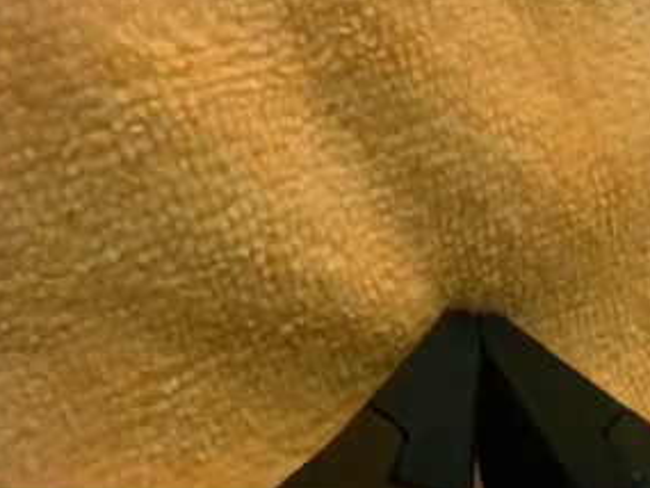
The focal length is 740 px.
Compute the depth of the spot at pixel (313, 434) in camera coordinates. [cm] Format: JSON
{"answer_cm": 10.1}
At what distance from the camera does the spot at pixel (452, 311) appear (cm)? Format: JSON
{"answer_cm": 10.3}
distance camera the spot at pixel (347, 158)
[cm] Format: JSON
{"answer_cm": 9.9}
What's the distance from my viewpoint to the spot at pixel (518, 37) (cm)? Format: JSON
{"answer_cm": 10.1}
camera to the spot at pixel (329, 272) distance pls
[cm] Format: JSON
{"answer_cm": 9.7}
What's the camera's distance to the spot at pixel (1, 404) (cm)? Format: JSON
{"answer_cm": 9.4}
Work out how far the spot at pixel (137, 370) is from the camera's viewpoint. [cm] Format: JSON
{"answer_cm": 9.7}
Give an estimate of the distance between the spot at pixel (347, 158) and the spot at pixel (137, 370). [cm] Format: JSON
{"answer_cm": 3.8}
